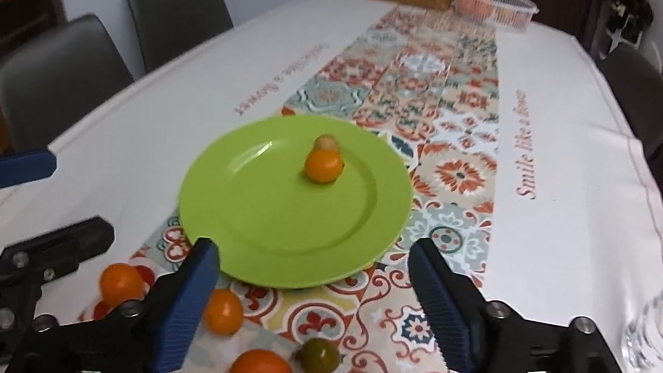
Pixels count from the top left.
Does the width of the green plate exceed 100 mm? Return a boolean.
True
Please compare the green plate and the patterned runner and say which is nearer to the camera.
green plate
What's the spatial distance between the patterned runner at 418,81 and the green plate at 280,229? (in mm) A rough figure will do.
339
